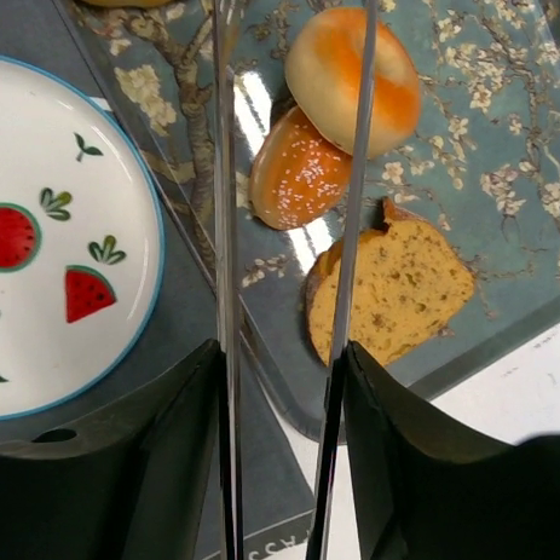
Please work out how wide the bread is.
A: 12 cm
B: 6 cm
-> B
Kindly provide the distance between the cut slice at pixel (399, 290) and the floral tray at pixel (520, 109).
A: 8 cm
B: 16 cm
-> B
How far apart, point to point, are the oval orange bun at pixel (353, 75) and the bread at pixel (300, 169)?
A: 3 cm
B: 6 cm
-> B
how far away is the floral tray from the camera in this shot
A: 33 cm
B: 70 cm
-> A
